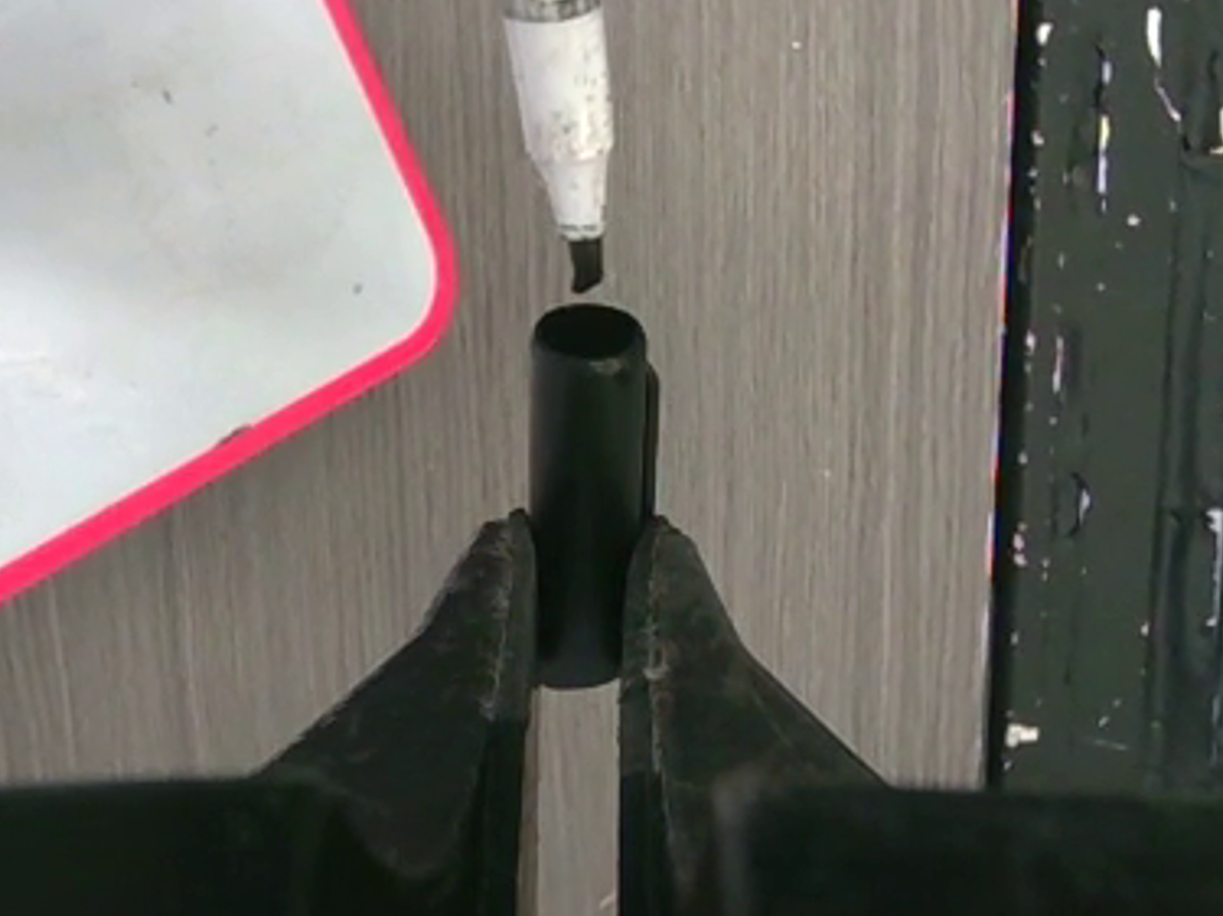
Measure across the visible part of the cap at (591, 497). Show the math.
Actual size ≈ 1.2 cm
Opposite edges: (529, 497), (653, 497)
Apparent size = 653 − 529 = 124 px
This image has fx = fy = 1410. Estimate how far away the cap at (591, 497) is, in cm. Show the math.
Distance from the camera = focal length × actual size ÷ apparent size = 1410 × 1.2 ÷ 124 = 13.6 cm
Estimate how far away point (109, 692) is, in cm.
39.5
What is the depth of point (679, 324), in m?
0.380
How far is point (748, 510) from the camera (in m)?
0.390
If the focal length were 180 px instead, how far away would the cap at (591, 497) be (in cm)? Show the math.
Distance from the camera = focal length × actual size ÷ apparent size = 180 × 1.2 ÷ 124 = 1.7 cm
